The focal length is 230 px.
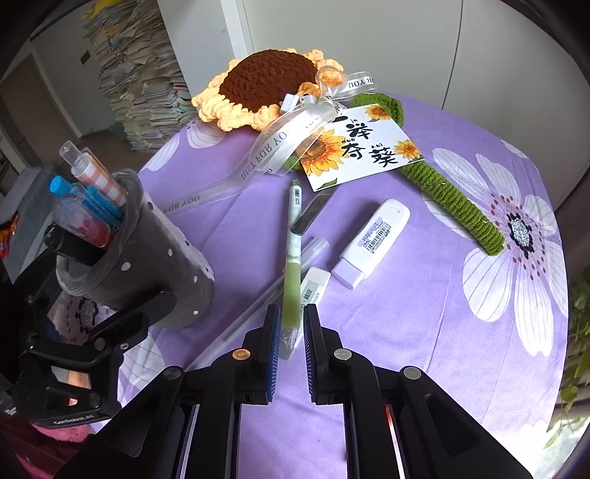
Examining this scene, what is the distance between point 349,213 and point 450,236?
9.5cm

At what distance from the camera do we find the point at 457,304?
0.453 ft

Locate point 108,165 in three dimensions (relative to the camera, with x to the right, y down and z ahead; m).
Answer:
(-1.447, -0.679, 1.248)

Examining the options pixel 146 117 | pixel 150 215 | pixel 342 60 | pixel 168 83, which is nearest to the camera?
pixel 150 215

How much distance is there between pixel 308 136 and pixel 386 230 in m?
0.10

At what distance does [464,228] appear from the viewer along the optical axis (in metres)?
0.17

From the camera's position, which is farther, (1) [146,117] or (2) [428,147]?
(1) [146,117]

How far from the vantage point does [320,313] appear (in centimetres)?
14.9

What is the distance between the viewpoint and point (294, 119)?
0.16 meters

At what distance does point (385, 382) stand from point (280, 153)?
178mm

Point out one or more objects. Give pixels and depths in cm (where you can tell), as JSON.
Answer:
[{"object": "purple flowered cloth", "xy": [424, 331], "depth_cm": 13.4}, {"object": "clear pen", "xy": [258, 306]}, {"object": "crochet sunflower", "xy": [265, 81], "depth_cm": 20.6}, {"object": "cup", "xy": [166, 265], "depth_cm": 10.5}, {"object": "white eraser", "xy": [313, 285], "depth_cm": 14.9}, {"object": "card", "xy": [357, 147], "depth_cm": 18.3}]

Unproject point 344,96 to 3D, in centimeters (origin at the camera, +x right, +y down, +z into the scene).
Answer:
(5.7, -17.2, 20.4)

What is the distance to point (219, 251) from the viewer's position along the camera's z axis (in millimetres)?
179

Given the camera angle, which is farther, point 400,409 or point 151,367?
point 151,367

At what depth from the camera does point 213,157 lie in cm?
24.0

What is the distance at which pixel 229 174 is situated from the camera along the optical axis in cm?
21.7

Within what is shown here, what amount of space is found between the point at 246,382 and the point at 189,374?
23mm

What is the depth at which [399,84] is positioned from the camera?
402 mm
